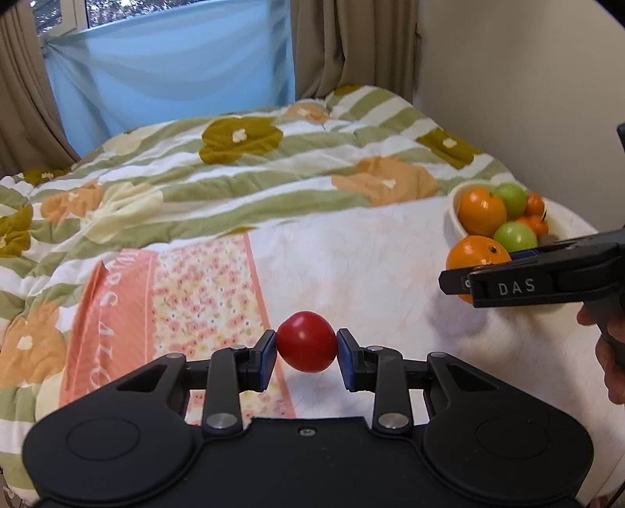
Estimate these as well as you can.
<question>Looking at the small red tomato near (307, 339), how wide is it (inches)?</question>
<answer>1.1 in</answer>
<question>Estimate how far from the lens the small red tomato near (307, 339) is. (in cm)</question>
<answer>13.7 cm</answer>
